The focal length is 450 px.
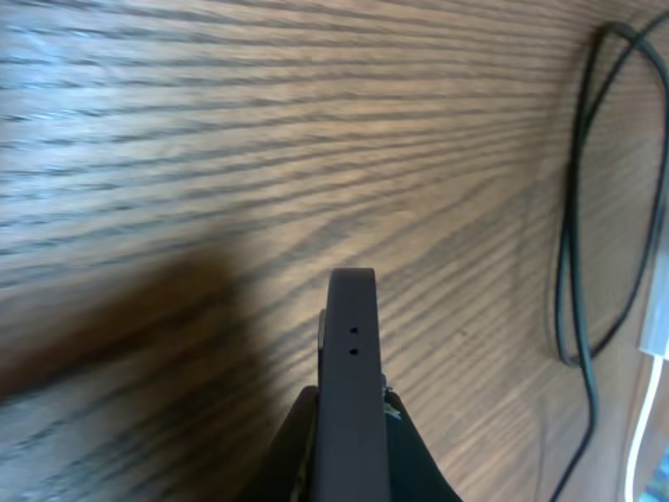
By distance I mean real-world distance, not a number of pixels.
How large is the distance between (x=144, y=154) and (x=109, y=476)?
2.72 inches

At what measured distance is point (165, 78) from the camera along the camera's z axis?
0.089m

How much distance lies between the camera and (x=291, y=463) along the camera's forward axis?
0.064 m

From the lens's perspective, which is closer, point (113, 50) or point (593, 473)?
point (113, 50)

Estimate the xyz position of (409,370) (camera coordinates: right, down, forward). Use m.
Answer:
(0.028, 0.044, 0.166)

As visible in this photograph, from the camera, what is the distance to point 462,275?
0.176 meters

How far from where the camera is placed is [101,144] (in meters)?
0.084

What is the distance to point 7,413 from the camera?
0.084 metres

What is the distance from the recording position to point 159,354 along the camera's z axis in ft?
0.331

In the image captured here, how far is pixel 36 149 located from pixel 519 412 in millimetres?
253

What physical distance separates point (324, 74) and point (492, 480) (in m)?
0.233

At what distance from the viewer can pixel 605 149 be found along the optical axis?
0.249 m

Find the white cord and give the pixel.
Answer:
(640, 432)

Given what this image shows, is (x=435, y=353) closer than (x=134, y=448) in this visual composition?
No

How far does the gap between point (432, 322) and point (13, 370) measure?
0.421 feet

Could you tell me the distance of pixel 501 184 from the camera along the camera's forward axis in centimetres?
18.0

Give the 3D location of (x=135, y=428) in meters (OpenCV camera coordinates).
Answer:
(-0.043, 0.039, 0.101)

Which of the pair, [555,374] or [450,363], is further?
[555,374]
